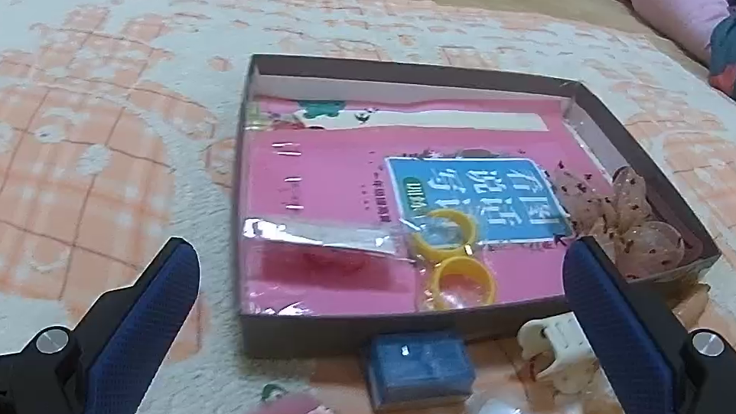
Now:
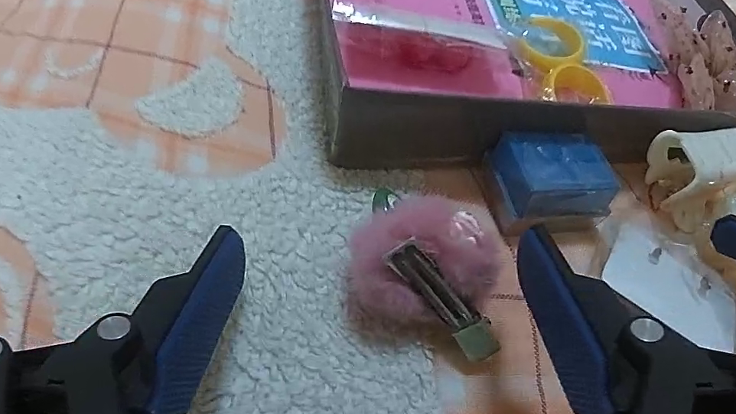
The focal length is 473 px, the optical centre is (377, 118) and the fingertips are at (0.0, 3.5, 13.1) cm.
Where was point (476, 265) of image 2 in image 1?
out of view
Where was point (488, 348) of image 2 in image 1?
out of view
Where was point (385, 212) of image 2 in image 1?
[267, 404]
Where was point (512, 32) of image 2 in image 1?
[413, 225]
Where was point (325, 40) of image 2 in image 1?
[238, 254]
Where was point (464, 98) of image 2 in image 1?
[336, 316]
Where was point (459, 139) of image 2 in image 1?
[341, 339]
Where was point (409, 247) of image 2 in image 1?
out of view
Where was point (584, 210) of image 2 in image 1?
[446, 392]
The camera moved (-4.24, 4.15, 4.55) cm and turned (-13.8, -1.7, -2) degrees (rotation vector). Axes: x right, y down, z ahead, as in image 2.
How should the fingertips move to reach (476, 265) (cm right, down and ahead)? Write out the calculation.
Match in image 1: out of view, so can't triangulate
Estimated depth ≈ 11.3 cm
Right of the camera ≈ 2.5 cm
Down from the camera ≈ 3.7 cm
Offset = (right, down, depth) - fingertips = (2.5, 3.7, 11.3) - (0.0, 3.5, 13.1) = (2.5, 0.2, -1.8) cm
Would closing now pinch that exact spot? maybe
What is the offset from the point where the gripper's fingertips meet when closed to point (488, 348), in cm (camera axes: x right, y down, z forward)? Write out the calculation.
Match in image 1: out of view, so can't triangulate
Estimated depth ≈ 11.7 cm
Right of the camera ≈ 3.1 cm
Down from the camera ≈ 6.4 cm
Offset = (right, down, depth) - fingertips = (3.1, 6.4, 11.7) - (0.0, 3.5, 13.1) = (3.1, 2.9, -1.4) cm
Would closing now pinch that exact spot? no
